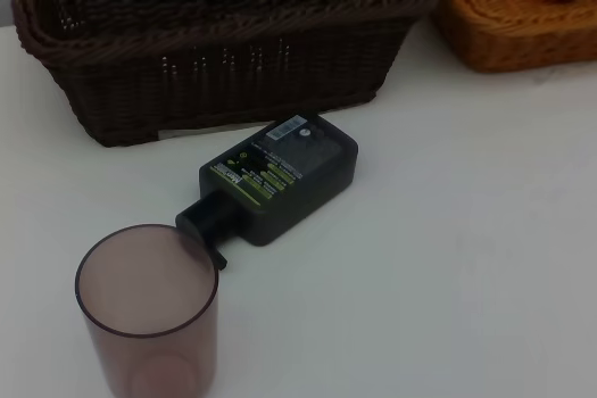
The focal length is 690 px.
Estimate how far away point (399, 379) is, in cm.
41.0
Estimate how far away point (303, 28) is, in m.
0.466
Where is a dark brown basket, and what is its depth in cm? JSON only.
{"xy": [212, 80], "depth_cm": 49.6}
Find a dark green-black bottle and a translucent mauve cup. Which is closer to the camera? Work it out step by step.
Dark green-black bottle: pixel (273, 177), depth ~ 45.7 cm
Translucent mauve cup: pixel (148, 320), depth ~ 39.2 cm
Depths: 39.2 < 45.7
Answer: translucent mauve cup
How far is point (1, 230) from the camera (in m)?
0.482
